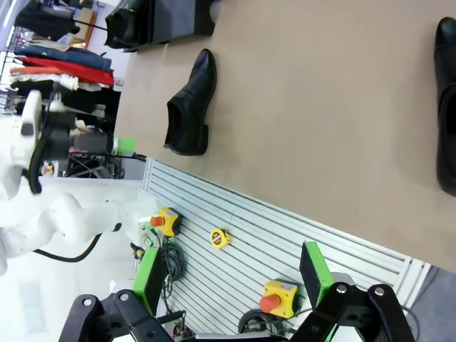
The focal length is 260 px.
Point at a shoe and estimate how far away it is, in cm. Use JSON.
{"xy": [132, 20], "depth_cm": 68.3}
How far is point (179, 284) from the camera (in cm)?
90.8
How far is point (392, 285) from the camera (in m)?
0.430
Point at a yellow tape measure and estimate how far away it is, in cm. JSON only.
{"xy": [219, 239], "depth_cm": 75.1}
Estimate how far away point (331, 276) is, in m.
0.106
